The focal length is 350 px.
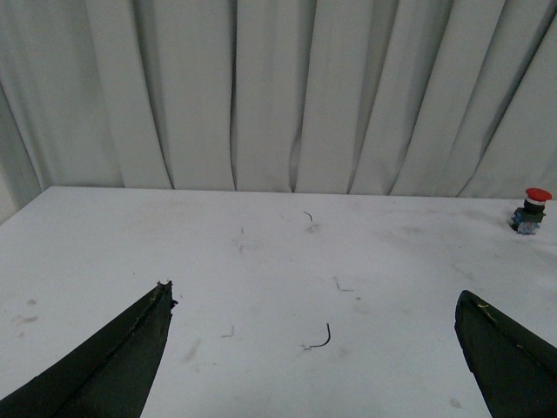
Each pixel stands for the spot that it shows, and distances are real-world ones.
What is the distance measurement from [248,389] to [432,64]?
0.540m

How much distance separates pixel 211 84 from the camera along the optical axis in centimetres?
55.3

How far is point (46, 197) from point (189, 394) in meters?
0.511

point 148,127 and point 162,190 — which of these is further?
point 162,190

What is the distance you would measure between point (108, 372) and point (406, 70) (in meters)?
0.592

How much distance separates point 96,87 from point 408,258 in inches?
22.46

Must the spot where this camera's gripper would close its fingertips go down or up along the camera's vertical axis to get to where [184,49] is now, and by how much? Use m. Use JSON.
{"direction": "up", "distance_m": 0.270}

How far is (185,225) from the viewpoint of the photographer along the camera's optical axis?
0.583 m

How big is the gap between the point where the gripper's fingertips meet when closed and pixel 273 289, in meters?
0.368

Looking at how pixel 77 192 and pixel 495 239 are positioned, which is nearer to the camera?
pixel 495 239

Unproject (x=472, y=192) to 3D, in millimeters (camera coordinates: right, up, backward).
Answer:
(391, 43, -698)

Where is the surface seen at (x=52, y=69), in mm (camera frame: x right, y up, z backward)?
(-359, 230, -546)

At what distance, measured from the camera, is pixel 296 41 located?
1.683 feet

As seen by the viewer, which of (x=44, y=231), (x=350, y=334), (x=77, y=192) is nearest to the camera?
(x=350, y=334)

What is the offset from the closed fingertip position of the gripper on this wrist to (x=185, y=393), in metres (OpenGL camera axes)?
(-0.099, -0.152, -0.231)

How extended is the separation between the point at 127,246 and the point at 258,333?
261 millimetres

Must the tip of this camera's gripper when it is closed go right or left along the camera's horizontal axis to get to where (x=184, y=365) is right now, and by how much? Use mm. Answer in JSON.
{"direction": "left", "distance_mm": 106}

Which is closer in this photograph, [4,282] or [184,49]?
[4,282]

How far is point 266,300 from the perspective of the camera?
0.443m

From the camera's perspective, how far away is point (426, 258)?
53.3 cm

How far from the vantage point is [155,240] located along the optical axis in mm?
545

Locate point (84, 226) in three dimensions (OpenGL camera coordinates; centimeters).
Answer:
(-32.0, -2.1, -57.0)

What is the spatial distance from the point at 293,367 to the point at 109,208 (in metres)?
0.444

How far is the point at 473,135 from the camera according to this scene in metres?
0.611

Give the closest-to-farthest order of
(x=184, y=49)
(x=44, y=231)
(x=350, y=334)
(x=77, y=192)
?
(x=350, y=334)
(x=184, y=49)
(x=44, y=231)
(x=77, y=192)

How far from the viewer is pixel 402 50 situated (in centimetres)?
52.5

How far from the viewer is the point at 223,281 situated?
0.471 meters
